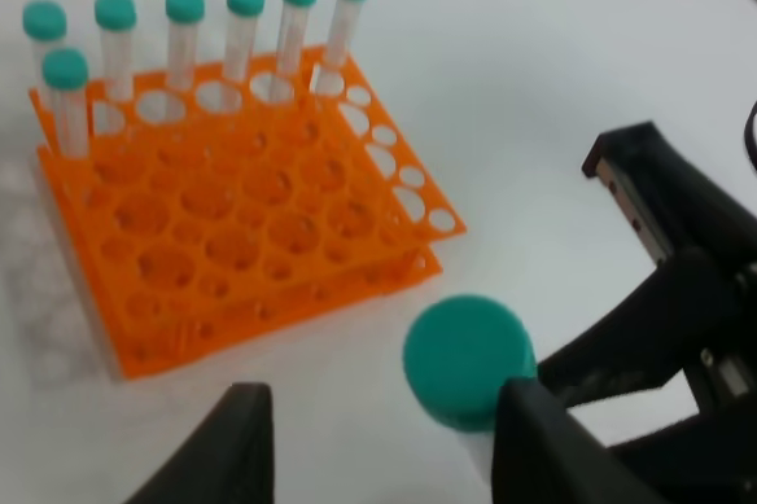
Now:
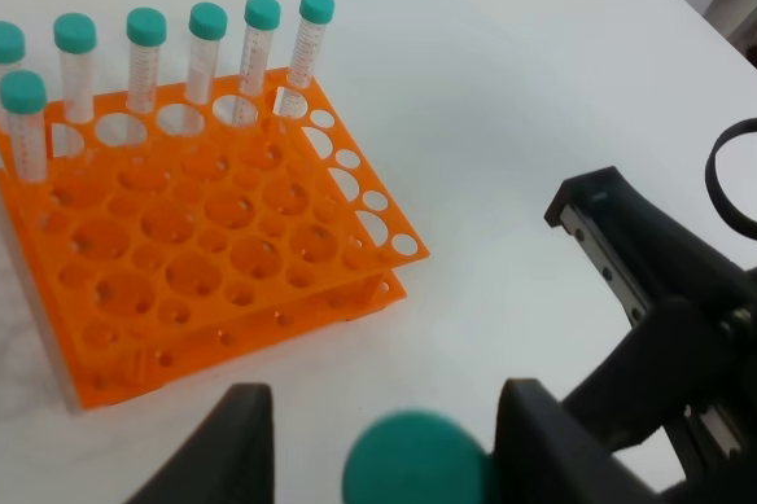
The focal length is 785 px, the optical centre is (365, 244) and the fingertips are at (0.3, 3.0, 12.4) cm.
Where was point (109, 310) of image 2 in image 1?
[150, 283]
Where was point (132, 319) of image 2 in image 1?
[173, 292]
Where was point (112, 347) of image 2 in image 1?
[153, 319]
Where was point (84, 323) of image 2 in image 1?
[126, 295]
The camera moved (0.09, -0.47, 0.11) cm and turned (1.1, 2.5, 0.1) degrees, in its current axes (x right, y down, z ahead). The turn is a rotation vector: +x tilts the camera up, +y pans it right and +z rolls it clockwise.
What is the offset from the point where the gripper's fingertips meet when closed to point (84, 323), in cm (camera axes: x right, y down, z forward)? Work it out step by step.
Match in image 1: (126, 295)
Lens distortion: small, but the point shifts too little to triangulate reliably
Depth by eye: about 35.7 cm
Right of the camera: about -12.6 cm
Down from the camera: about 3.6 cm
Offset = (right, down, depth) - fingertips = (-12.6, 3.6, 35.7) - (0.3, 3.0, 12.4) = (-12.9, 0.6, 23.3) cm
Between the fingers? no
